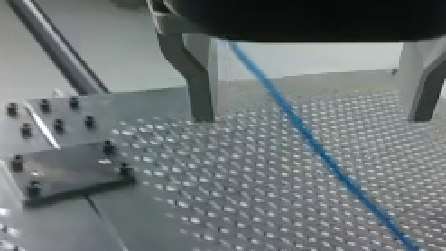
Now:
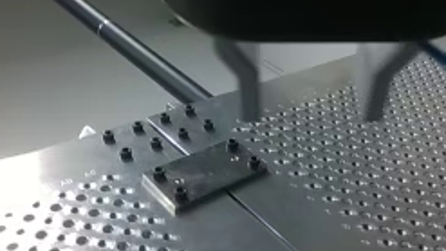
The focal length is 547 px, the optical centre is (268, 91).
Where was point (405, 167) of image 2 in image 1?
[276, 200]
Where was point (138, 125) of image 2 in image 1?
[12, 106]
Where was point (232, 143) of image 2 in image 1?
[107, 145]
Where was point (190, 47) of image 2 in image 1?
[124, 32]
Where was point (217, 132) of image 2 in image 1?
[97, 131]
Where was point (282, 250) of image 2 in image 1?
out of view
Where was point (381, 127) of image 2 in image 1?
[266, 157]
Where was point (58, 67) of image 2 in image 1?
out of view
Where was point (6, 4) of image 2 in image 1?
out of view
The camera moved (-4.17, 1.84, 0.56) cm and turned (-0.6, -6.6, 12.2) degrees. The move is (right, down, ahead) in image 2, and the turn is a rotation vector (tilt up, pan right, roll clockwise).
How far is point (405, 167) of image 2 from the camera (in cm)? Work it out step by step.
In image 1: (276, 200)
Lens distortion: small
With the camera's turn undone = (276, 200) rotated by (0.6, 6.6, -12.2) degrees = (361, 184)
Shift in x = 361 - 405 = -44 px
Pixels from centre = 361 - 268 = 93 px
Depth = (focal length * move right - pixels from centre * move ahead) / shift = (547 * (-4.17) - 93 * 0.56) / (-44) = (-2280.99 - 52.08) / (-44) = -2333.07 / (-44) = 53.0 cm
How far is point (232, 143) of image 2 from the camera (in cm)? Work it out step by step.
In image 1: (107, 145)
Lens distortion: small
With the camera's turn undone = (107, 145) rotated by (0.6, 6.6, -12.2) degrees = (187, 163)
Shift in x = 187 - 232 = -45 px
Pixels from centre = 187 - 268 = -81 px
Depth = (focal length * move right - pixels from centre * move ahead) / shift = (547 * (-4.17) - (-81) * 0.56) / (-45) = (-2280.99 - (-45.36)) / (-45) = -2235.63 / (-45) = 49.7 cm
